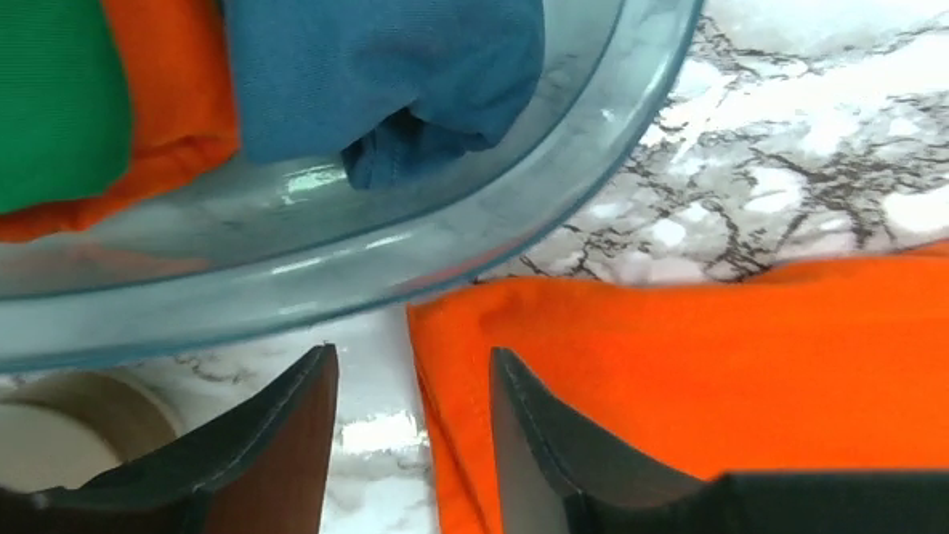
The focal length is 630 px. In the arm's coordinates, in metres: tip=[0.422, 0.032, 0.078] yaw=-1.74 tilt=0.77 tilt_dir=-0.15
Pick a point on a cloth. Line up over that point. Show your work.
Cloth: pixel (383, 12)
Going straight down, the gripper lands at: (425, 323)
Offset right in the picture: about -0.005 m
Offset up in the picture: about 0.077 m
Picture right, in the arm's axes = (cos(yaw), sin(yaw)) = (cos(-1.74), sin(-1.74)) = (-0.168, -0.986)
Picture up, in the arm's axes = (-sin(yaw), cos(yaw)) = (0.986, -0.168)
Move = offset right * picture right + offset up * picture up = -0.005 * (-0.168, -0.986) + 0.077 * (0.986, -0.168) = (0.077, -0.008) m
Goal = tip + move = (0.422, 0.032) + (0.077, -0.008) = (0.499, 0.024) m
Distance to move = sqrt(0.077^2 + (-0.008)^2) = 0.077 m
Lined up before the move (within 0.02 m)? 0.077 >= 0.02, so no
